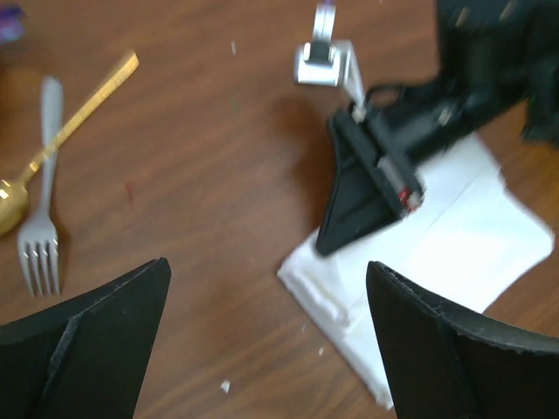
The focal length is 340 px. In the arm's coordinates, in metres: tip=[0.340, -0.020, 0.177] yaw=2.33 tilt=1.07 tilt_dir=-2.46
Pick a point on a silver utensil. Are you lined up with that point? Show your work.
Silver utensil: at (37, 239)
Going straight down, the gripper lands at: (246, 279)
Gap right in the picture ≈ -0.168 m
Gap up in the picture ≈ 0.030 m
Picture right, in the arm's axes = (cos(yaw), sin(yaw)) = (cos(2.33), sin(2.33)) = (-0.688, 0.725)
Picture up, in the arm's axes = (-sin(yaw), cos(yaw)) = (-0.725, -0.688)
Move = gap right · picture right + gap up · picture up = -0.168 · (-0.688, 0.725) + 0.030 · (-0.725, -0.688) = (0.094, -0.142) m
New position = tip + move = (0.340, -0.020) + (0.094, -0.142) = (0.434, -0.162) m
Length of the move = √(0.094² + (-0.142)²) = 0.170 m
Lined up (within 0.02 m)? 0.170 ≥ 0.02, so no
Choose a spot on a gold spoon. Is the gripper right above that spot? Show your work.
Gold spoon: at (14, 198)
Going straight down, the gripper lands at: (246, 279)
Gap right in the picture ≈ -0.189 m
Gap up in the picture ≈ 0.062 m
Picture right, in the arm's axes = (cos(yaw), sin(yaw)) = (cos(2.33), sin(2.33)) = (-0.688, 0.725)
Picture up, in the arm's axes = (-sin(yaw), cos(yaw)) = (-0.725, -0.688)
Move = gap right · picture right + gap up · picture up = -0.189 · (-0.688, 0.725) + 0.062 · (-0.725, -0.688) = (0.085, -0.180) m
New position = tip + move = (0.340, -0.020) + (0.085, -0.180) = (0.425, -0.200) m
Length of the move = √(0.085² + (-0.180)²) = 0.199 m
Lined up (within 0.02 m)? 0.199 ≥ 0.02, so no
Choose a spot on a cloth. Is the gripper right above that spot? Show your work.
Cloth: at (472, 239)
Going straight down, the gripper lands at: (246, 279)
Gap right in the picture ≈ 0.239 m
Gap up in the picture ≈ 0.042 m
Picture right, in the arm's axes = (cos(yaw), sin(yaw)) = (cos(2.33), sin(2.33)) = (-0.688, 0.725)
Picture up, in the arm's axes = (-sin(yaw), cos(yaw)) = (-0.725, -0.688)
Move = gap right · picture right + gap up · picture up = 0.239 · (-0.688, 0.725) + 0.042 · (-0.725, -0.688) = (-0.195, 0.144) m
New position = tip + move = (0.340, -0.020) + (-0.195, 0.144) = (0.145, 0.124) m
Length of the move = √((-0.195)² + 0.144²) = 0.242 m
Lined up (within 0.02 m)? 0.242 ≥ 0.02, so no
